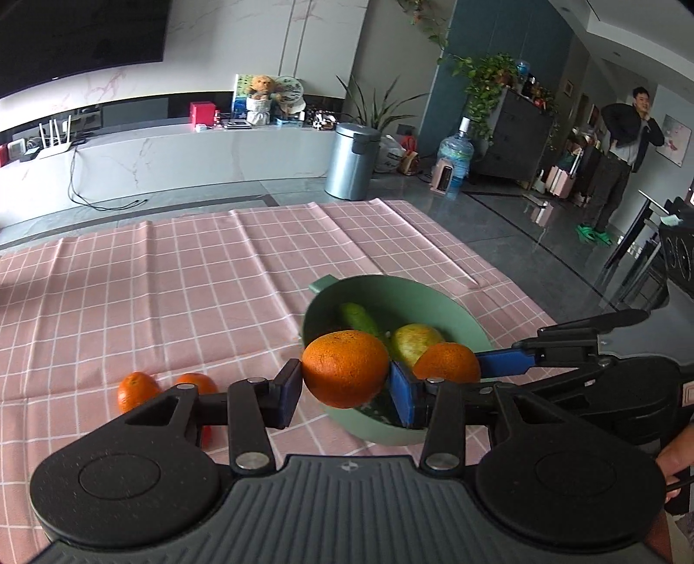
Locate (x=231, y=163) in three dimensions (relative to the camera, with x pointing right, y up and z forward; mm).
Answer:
(-640, 690, 1603)

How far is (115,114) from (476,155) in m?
2.794

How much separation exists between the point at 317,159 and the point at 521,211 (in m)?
1.840

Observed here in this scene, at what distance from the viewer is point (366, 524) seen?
0.143 ft

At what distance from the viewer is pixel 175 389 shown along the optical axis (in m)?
0.088

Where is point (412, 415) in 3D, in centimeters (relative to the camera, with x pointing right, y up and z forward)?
(2.2, -4.3, 10.2)

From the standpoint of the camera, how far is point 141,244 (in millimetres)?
450

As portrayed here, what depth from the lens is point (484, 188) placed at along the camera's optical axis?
276.3 centimetres

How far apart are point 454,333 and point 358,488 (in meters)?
0.335

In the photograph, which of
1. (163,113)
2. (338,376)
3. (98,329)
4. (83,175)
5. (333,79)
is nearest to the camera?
(338,376)

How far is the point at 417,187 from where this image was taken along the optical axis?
2.239 meters

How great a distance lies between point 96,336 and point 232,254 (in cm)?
24.6

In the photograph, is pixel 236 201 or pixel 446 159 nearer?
pixel 236 201

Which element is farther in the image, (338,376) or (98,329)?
(98,329)

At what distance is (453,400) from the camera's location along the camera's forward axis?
0.289 feet

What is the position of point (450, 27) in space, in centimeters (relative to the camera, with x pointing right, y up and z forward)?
(80.5, 205.7, 183.0)

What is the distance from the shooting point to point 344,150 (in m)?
1.602

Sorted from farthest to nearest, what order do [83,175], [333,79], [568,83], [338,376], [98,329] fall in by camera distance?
1. [568,83]
2. [333,79]
3. [83,175]
4. [98,329]
5. [338,376]

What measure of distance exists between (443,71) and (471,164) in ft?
2.848

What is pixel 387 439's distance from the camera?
0.248 metres

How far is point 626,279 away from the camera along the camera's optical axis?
6.604ft

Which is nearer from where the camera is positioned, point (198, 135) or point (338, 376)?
point (338, 376)

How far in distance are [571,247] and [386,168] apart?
1.691 m
